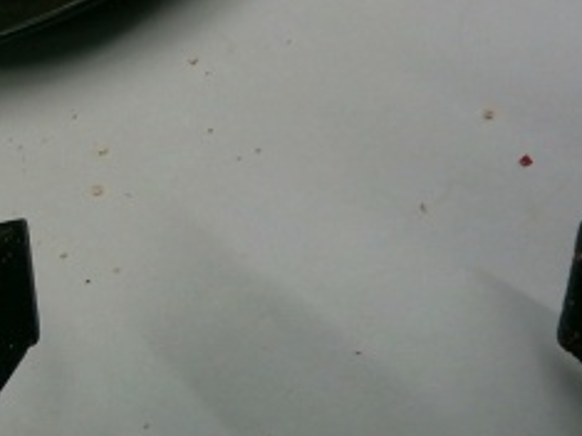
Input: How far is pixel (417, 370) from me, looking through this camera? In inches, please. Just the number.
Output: 4.3
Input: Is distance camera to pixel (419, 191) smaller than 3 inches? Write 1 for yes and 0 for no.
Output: 0
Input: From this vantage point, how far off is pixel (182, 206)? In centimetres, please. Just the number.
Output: 13.5
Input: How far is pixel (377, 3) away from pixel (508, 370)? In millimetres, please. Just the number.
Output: 108
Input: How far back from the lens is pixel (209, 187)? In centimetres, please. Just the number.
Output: 13.7
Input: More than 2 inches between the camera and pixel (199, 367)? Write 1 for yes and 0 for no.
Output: 1
